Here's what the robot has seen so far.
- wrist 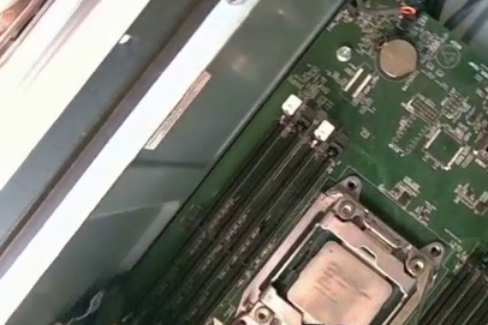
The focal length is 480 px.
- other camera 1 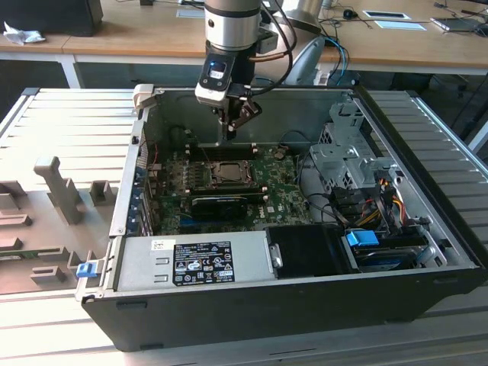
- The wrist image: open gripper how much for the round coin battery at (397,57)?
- roughly 0.8 inches
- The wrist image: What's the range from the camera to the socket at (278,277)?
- roughly 9.8 inches
